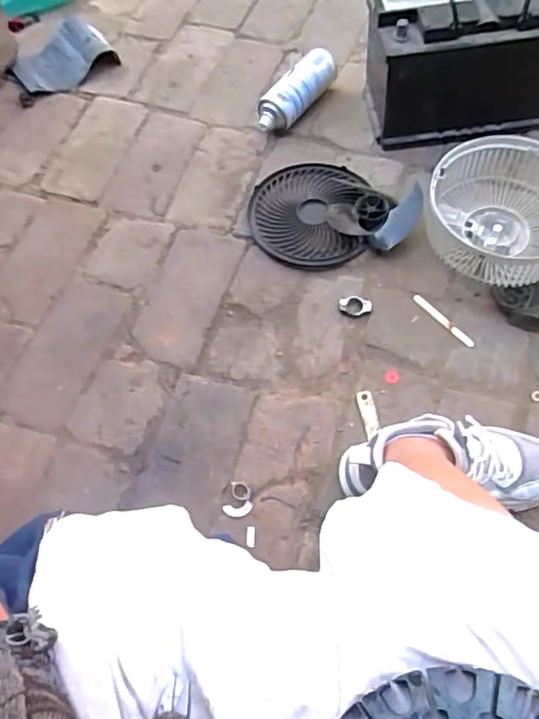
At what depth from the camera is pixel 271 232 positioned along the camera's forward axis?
941 millimetres

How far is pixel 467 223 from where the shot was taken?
34.60 inches

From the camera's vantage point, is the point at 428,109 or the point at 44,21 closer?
the point at 428,109

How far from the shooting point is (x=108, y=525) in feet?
1.250

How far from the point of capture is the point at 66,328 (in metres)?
0.903

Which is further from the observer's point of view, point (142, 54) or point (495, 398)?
point (142, 54)

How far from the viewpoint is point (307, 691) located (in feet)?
0.926

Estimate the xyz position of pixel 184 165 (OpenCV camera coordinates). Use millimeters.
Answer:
(-145, -333, 1052)

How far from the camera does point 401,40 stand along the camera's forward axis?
2.858 feet

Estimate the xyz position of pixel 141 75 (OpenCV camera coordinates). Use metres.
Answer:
(-0.240, -0.533, 1.164)

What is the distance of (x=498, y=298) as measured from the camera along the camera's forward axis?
0.844m

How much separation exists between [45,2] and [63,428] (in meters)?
0.996

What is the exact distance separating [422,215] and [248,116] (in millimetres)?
387

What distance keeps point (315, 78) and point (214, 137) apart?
0.656 feet

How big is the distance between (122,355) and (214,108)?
1.691 feet

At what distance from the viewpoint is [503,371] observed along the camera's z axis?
79.8 centimetres

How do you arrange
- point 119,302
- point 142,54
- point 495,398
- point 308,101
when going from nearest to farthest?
point 495,398
point 119,302
point 308,101
point 142,54

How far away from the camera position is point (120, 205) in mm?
1017

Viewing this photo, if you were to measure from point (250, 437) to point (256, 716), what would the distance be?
1.706 ft

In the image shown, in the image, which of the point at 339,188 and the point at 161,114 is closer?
the point at 339,188

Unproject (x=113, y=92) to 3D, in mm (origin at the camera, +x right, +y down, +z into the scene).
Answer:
(-290, -496, 1152)

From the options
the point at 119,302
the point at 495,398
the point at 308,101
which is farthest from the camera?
the point at 308,101

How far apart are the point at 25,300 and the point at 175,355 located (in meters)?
0.269
